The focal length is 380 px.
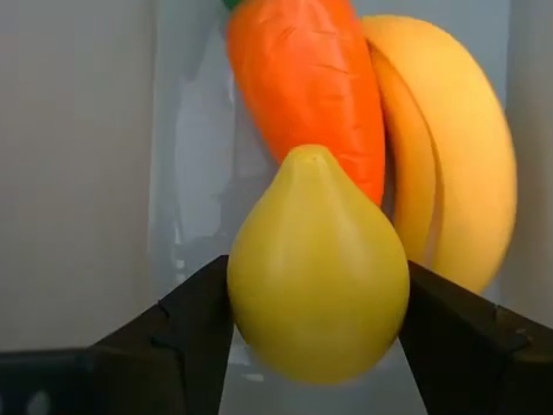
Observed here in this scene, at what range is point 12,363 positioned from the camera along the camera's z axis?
1.38 inches

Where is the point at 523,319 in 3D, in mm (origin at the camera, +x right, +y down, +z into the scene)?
(45, 21, 68)

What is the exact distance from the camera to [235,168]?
127mm

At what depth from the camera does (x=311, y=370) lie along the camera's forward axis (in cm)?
7.8

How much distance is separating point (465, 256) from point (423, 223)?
0.046 feet

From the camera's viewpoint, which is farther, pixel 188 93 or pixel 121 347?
pixel 188 93

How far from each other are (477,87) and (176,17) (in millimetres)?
94

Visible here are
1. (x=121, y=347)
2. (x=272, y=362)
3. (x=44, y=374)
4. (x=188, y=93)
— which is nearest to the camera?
(x=44, y=374)

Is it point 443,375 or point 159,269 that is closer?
point 443,375

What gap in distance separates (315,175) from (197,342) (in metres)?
0.039

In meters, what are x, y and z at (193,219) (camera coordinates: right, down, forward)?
(-0.028, 0.004, 0.127)

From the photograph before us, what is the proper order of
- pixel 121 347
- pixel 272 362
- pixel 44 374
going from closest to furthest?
pixel 44 374 < pixel 121 347 < pixel 272 362

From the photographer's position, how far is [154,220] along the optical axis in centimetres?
12.8

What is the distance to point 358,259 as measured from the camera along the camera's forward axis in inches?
2.89

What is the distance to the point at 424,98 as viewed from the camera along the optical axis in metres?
0.097

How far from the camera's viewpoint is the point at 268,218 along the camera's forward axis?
78mm

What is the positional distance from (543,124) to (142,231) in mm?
133

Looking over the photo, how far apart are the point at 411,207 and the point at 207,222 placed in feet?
0.213

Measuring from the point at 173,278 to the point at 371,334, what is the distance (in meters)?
0.075

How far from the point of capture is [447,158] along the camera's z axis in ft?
0.316

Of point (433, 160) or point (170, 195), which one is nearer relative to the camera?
point (433, 160)

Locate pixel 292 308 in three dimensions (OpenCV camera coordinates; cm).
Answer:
(0.3, 2.0, 7.4)

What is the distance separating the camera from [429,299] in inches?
3.26
